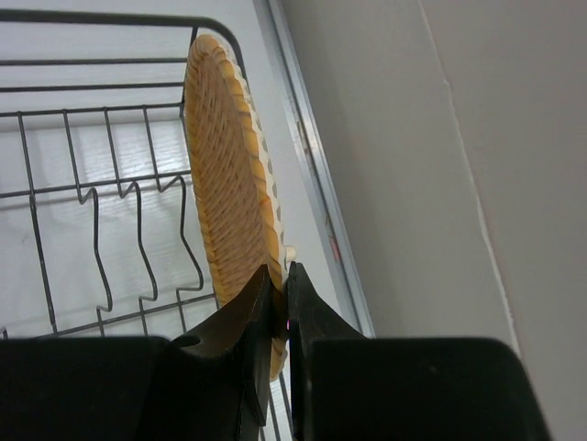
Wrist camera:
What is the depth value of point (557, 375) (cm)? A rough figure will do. 24
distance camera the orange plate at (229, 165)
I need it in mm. 184
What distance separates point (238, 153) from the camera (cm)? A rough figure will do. 17
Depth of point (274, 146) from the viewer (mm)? 370
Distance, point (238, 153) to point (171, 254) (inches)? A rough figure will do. 7
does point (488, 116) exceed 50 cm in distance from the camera No.
